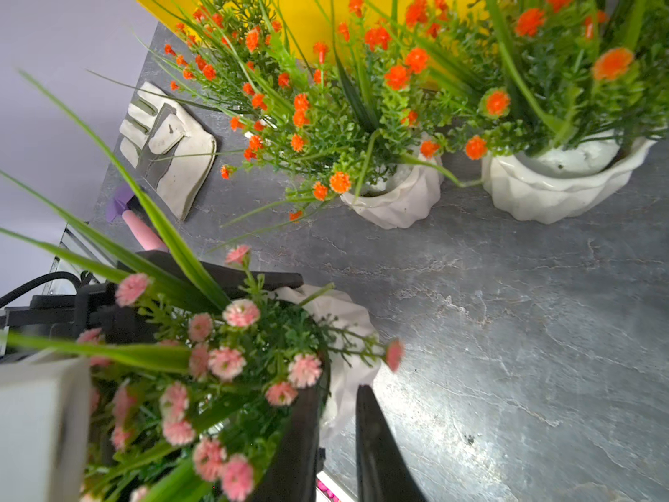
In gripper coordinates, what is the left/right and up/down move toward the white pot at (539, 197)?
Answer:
Go 5.2 in right and 1.3 in up.
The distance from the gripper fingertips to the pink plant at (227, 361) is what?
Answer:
Around 1.5 in to the pink plant at (227, 361).
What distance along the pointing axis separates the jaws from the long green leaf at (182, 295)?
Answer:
1.2 in from the fingertips.
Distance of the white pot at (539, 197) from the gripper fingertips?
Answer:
My estimate: 6.9 in.
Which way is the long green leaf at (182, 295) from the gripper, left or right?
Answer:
left
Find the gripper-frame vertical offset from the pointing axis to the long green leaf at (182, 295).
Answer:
Go 0.8 in up.
